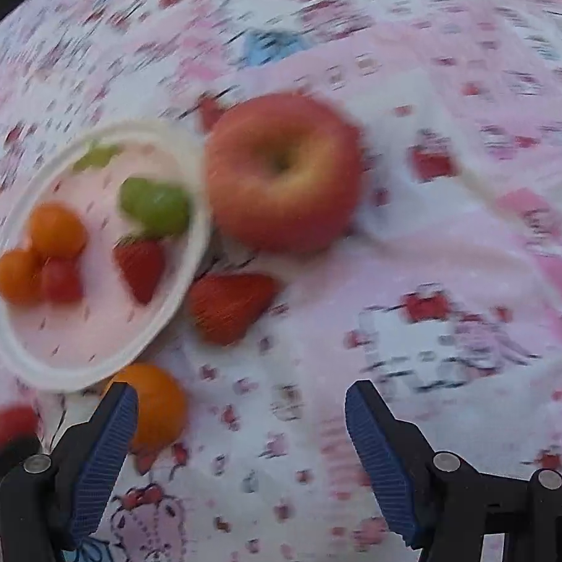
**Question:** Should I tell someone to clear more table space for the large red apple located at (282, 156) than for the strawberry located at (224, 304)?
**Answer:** yes

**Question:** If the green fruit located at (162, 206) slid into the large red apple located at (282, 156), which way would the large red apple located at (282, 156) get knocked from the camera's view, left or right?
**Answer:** right

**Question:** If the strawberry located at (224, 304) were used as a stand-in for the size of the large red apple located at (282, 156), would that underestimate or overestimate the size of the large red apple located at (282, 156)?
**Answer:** underestimate

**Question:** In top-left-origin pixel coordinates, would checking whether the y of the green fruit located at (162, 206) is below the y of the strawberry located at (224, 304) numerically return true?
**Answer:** yes

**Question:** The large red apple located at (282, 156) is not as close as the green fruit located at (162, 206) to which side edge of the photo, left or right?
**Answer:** left

